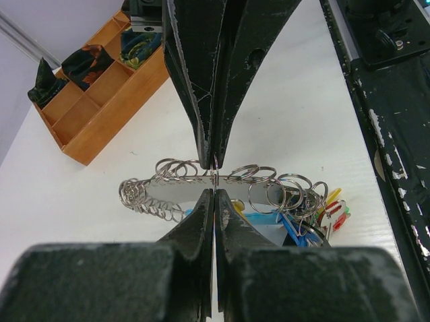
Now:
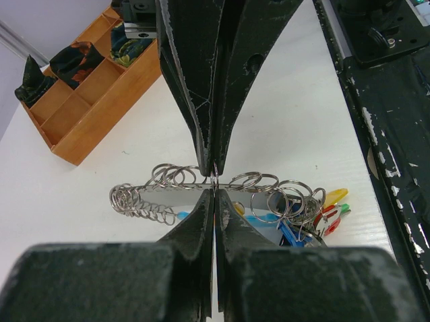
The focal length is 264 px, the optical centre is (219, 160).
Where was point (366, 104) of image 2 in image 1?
[373, 105]
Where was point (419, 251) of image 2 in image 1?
[426, 254]
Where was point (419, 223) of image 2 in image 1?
[426, 226]
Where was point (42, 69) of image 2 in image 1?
[54, 72]
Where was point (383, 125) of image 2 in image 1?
[390, 127]
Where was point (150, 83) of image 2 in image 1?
[158, 85]
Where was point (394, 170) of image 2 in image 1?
[401, 172]
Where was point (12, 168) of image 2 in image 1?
[24, 167]
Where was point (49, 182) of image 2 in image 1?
[59, 182]
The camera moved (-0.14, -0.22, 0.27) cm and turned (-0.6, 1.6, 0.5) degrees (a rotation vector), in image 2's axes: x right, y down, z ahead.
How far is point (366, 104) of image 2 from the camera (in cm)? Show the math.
In image 1: (373, 105)
Lens distortion: small
Corrected for the turn = (373, 105) rotated by (0.6, -1.6, -0.5) degrees = (363, 102)
Shift in x = 363 - 366 = -3 px, too small to triangulate
Depth by eye ≈ 27.3 cm
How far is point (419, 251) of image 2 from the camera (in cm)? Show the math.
In image 1: (426, 254)
Lens distortion: small
Corrected for the turn = (426, 254) rotated by (0.6, -1.6, -0.5) degrees = (414, 247)
Shift in x = 414 - 419 = -5 px, too small to triangulate
Depth by eye ≈ 19.9 cm
